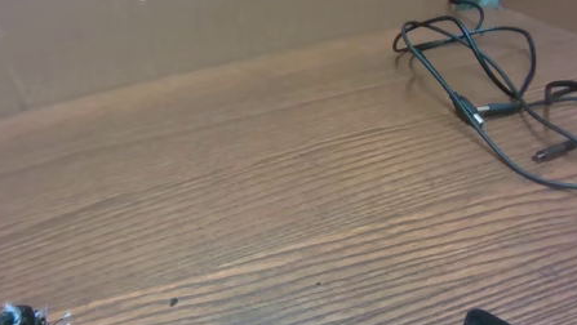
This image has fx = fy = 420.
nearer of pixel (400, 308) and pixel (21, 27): pixel (400, 308)
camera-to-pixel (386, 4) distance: 65.6 centimetres
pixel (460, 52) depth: 57.4 centimetres
